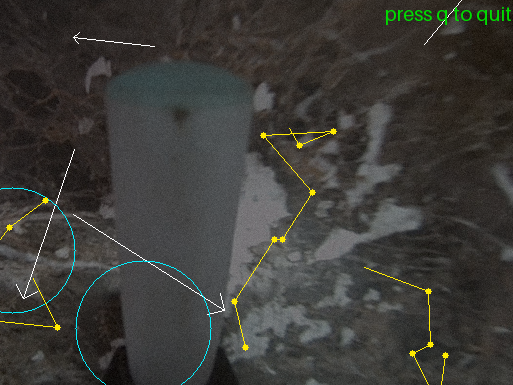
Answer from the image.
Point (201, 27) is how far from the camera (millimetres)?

112

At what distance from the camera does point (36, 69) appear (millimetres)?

99

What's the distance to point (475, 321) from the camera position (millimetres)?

189

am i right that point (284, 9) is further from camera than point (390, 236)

No.

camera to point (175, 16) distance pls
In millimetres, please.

108

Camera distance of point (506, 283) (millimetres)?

185

